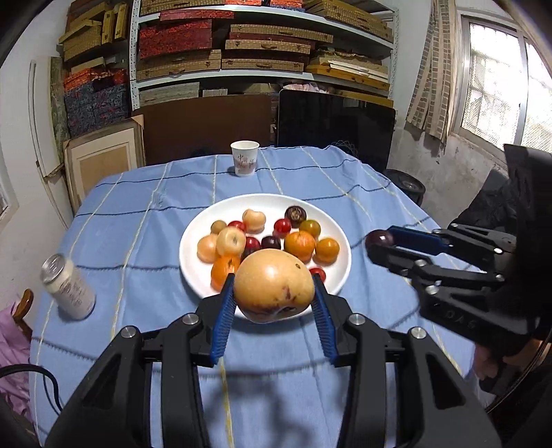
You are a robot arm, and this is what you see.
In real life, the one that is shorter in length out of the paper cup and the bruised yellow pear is the bruised yellow pear.
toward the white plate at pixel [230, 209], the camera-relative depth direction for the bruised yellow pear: farther
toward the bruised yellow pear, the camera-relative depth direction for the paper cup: closer
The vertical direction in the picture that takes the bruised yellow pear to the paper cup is up.
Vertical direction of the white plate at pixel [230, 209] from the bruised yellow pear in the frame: up
